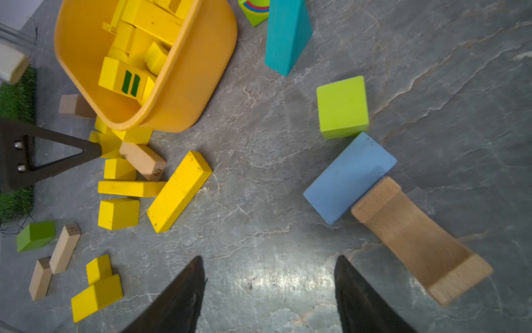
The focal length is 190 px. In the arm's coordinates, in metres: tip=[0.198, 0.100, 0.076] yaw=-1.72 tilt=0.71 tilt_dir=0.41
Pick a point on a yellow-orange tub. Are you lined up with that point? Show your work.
Yellow-orange tub: pixel (202, 50)
Spot straight below the gripper: (301, 237)
Offset right in the picture ≈ -0.072 m
Offset up in the picture ≈ 0.146 m
Picture right, in the arm's axes = (cos(yaw), sin(yaw)) = (cos(-1.72), sin(-1.72)) = (-0.149, -0.989)
Picture up, in the arm's axes = (-sin(yaw), cos(yaw)) = (0.989, -0.149)
Move = offset right * picture right + offset up * picture up = -0.072 * (-0.149, -0.989) + 0.146 * (0.989, -0.149) = (0.155, 0.049) m
New position = tip + move = (0.198, 0.100) + (0.155, 0.049) = (0.353, 0.149) m
Length of the move = sqrt(0.155^2 + 0.049^2) = 0.163 m
Lined up (within 0.02 m)? 0.163 >= 0.02, so no
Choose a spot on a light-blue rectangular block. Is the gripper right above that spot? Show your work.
Light-blue rectangular block: pixel (364, 162)
Spot straight below the gripper: (301, 237)
Offset right in the picture ≈ 0.048 m
Offset up in the picture ≈ 0.055 m
Picture right, in the arm's axes = (cos(yaw), sin(yaw)) = (cos(-1.72), sin(-1.72)) = (-0.149, -0.989)
Picture up, in the arm's axes = (-sin(yaw), cos(yaw)) = (0.989, -0.149)
Move = offset right * picture right + offset up * picture up = 0.048 * (-0.149, -0.989) + 0.055 * (0.989, -0.149) = (0.047, -0.056) m
New position = tip + move = (0.198, 0.100) + (0.047, -0.056) = (0.245, 0.044) m
Length of the move = sqrt(0.047^2 + (-0.056)^2) = 0.073 m
Lined up (within 0.02 m)? 0.073 >= 0.02, so no
